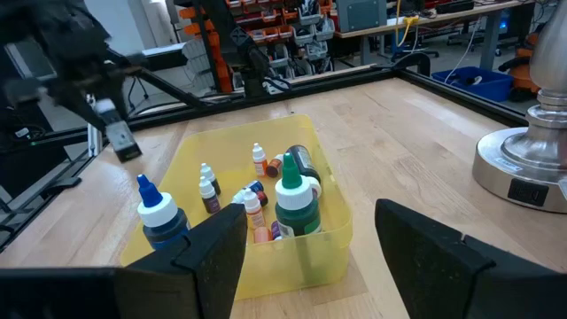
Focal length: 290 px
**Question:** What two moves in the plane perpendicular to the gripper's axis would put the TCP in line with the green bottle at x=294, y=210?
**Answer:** 0.2 inches to the left, 1.7 inches down

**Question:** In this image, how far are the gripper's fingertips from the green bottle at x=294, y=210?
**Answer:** 3.3 inches

